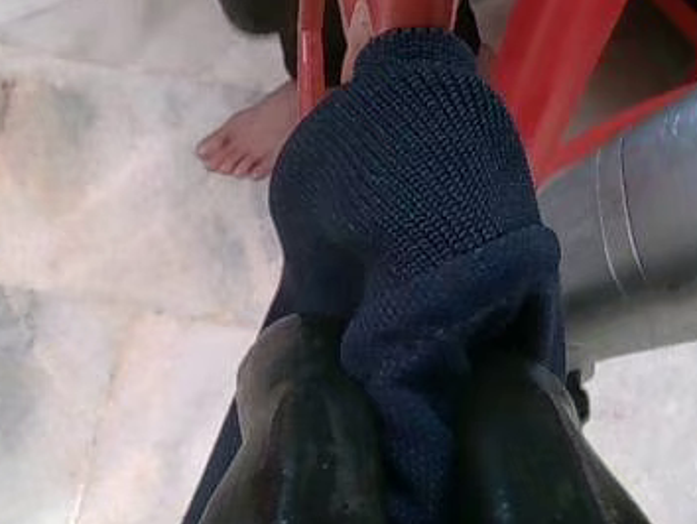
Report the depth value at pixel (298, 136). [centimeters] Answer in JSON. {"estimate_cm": 8.4}
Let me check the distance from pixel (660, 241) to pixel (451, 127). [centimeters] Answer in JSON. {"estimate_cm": 22.4}
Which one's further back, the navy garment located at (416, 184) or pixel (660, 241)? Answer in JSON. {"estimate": "pixel (660, 241)"}
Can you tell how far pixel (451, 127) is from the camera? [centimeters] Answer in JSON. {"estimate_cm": 7.4}
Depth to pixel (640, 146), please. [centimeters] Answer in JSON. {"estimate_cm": 28.3}
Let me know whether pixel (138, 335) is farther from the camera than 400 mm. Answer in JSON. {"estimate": true}
